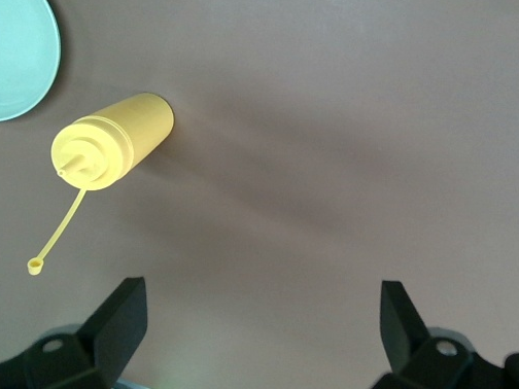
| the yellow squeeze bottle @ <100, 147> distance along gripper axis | 18.0 cm |
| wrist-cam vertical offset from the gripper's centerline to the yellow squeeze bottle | 3.6 cm up |
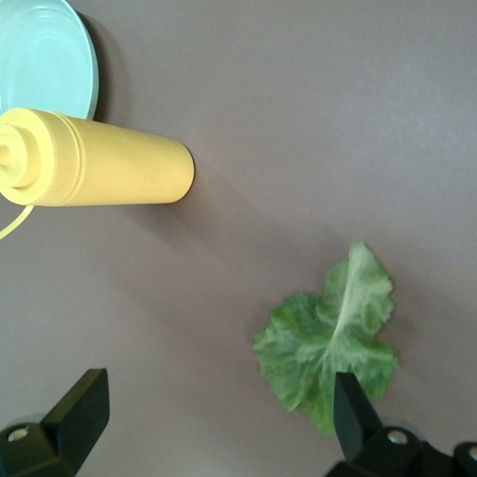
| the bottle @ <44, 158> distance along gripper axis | 8.2 cm |
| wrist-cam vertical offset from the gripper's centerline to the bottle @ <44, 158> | 10.1 cm up |
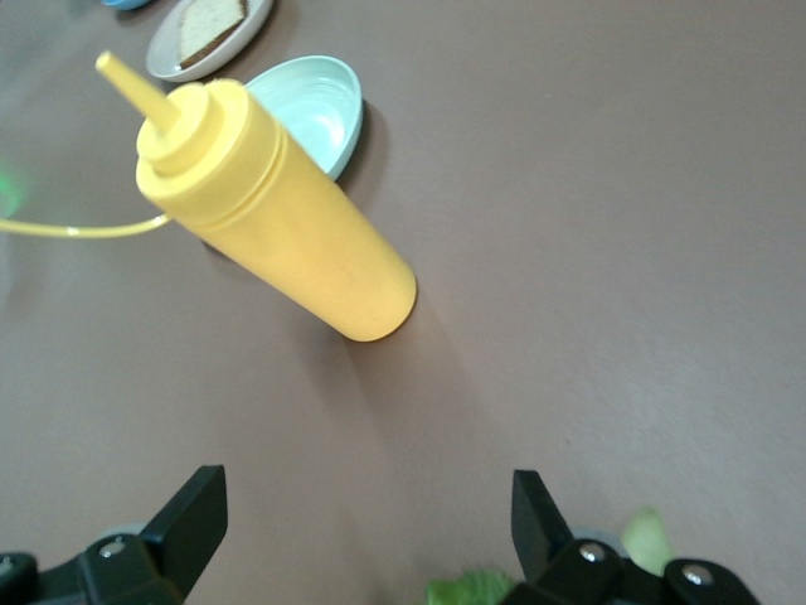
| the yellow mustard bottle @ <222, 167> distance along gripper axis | 3.2 cm |
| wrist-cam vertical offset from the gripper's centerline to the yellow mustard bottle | 10.9 cm up |
